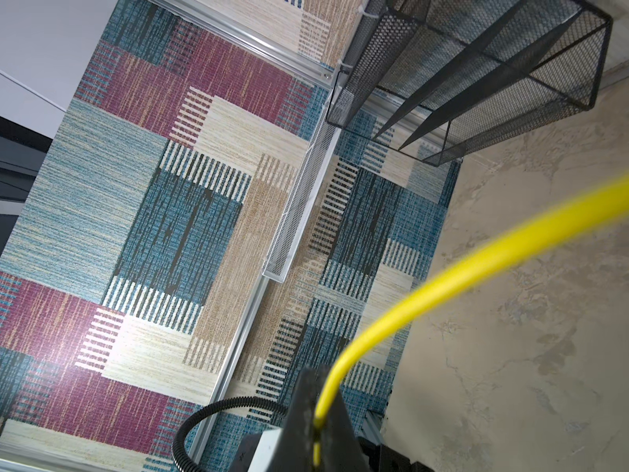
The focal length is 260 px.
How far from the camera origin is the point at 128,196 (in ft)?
2.060

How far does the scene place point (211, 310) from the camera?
0.661m

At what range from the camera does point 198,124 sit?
0.657m

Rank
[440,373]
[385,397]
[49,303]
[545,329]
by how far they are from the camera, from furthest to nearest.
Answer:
[385,397] > [49,303] > [440,373] > [545,329]

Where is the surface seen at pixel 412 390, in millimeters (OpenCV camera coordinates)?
(217, 317, 585)

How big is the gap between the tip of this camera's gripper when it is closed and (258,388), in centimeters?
68.2

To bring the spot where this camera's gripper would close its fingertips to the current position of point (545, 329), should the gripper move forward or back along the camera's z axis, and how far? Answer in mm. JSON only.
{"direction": "forward", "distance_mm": 280}

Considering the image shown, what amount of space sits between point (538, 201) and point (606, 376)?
262mm

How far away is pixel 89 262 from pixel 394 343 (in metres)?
0.784

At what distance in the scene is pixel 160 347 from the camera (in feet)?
2.100

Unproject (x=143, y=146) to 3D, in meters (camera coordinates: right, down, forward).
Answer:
(-0.408, -0.200, 0.634)

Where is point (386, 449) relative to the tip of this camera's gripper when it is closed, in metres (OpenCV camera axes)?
(0.060, 0.115, 0.125)

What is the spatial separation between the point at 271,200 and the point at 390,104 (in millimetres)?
384

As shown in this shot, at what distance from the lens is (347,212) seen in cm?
72.3

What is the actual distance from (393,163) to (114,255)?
737 millimetres

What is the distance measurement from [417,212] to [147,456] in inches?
34.98

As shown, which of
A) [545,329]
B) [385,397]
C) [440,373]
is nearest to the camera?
[545,329]

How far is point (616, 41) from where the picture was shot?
0.385m

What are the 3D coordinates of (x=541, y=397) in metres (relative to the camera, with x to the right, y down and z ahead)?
(0.302, 0.200, 0.351)

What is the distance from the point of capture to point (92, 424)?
61.4 centimetres

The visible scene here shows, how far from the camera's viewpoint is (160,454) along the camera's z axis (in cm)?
63.8

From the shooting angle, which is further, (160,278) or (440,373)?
(160,278)

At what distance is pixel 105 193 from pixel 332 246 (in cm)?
55.5

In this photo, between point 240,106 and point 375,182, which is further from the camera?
point 375,182

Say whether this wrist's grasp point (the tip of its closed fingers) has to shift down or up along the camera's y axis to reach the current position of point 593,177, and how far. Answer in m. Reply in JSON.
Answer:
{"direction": "up", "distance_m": 0.129}

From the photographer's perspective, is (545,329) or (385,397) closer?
(545,329)

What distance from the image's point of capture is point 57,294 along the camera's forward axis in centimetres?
60.1
